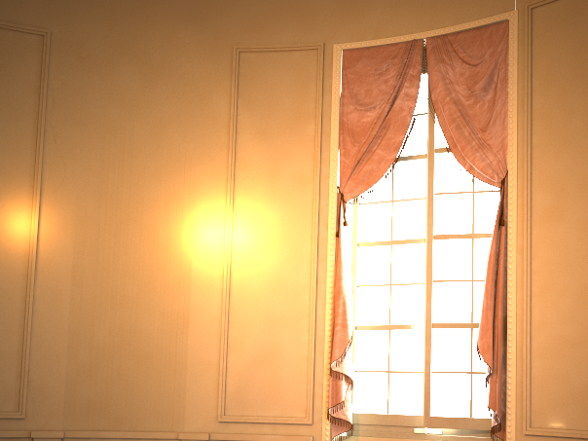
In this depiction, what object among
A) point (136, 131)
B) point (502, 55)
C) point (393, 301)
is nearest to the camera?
point (502, 55)

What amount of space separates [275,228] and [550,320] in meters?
2.18

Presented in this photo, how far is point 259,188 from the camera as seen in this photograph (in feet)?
21.3

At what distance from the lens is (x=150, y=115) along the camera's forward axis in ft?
21.9

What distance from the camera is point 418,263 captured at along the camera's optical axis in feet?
20.2

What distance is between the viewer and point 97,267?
642 centimetres

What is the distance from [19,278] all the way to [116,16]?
2.09 metres

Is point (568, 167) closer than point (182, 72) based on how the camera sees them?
Yes

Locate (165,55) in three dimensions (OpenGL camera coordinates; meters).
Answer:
(-0.95, 1.24, -6.76)

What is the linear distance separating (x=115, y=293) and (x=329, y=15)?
2600 millimetres

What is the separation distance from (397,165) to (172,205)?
5.55 feet

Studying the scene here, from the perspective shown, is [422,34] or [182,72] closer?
[422,34]

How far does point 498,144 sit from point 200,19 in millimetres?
2541

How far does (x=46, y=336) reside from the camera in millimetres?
6270

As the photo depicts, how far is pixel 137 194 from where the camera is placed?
6.55 metres

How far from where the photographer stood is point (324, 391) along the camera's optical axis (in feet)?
19.9

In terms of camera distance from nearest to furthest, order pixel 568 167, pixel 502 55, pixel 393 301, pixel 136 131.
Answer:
pixel 568 167 → pixel 502 55 → pixel 393 301 → pixel 136 131

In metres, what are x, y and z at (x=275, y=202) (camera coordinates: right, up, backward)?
(-0.13, 0.13, -6.45)

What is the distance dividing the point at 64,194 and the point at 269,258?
1.54m

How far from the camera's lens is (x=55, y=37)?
6668 millimetres

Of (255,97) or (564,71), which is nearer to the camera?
(564,71)

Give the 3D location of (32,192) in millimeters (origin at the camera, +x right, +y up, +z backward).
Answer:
(-1860, 191, -6429)

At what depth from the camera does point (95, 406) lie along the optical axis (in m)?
6.24
